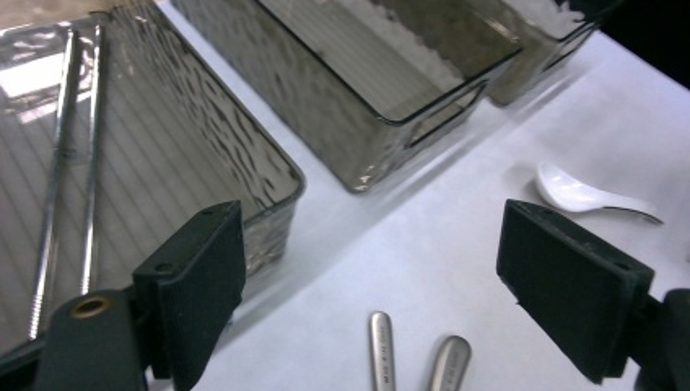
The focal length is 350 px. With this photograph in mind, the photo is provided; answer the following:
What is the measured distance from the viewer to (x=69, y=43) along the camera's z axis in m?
0.258

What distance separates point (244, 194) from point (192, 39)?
160 mm

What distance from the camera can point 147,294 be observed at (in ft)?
0.206

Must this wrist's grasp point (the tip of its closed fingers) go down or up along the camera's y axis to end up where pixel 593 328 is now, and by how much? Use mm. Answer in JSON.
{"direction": "down", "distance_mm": 19}

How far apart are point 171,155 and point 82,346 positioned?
201 mm

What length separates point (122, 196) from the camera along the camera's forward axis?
21.1 centimetres

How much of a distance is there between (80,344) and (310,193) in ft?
0.636

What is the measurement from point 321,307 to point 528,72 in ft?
0.860

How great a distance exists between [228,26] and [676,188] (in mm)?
425

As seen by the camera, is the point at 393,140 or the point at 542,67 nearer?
the point at 393,140

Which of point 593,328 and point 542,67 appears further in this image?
point 542,67

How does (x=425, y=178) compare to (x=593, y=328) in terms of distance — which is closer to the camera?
(x=593, y=328)

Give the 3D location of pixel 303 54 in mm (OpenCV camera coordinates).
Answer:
(-25, -83, 207)

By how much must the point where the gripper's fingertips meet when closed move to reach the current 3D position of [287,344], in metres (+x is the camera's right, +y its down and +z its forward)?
(-0.041, 0.073, 0.078)

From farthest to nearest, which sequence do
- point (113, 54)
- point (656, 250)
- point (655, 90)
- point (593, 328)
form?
point (655, 90), point (656, 250), point (113, 54), point (593, 328)

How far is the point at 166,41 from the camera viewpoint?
8.05 inches

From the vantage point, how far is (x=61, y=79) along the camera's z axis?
9.58 inches

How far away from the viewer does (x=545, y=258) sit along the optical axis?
0.081 m

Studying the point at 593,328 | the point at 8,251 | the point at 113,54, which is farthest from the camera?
the point at 113,54

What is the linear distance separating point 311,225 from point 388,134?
0.261 ft

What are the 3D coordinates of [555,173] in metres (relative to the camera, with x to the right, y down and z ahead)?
(0.173, -0.018, 0.289)

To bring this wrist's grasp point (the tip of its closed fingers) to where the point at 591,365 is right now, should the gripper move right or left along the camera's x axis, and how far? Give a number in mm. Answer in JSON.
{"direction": "right", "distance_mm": 41}

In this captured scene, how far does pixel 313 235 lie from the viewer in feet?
0.749

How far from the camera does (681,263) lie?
28.6 centimetres

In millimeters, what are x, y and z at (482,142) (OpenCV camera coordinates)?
(120, -47, 308)

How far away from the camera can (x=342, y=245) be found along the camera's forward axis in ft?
0.752

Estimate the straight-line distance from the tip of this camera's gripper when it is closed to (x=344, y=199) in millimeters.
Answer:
134
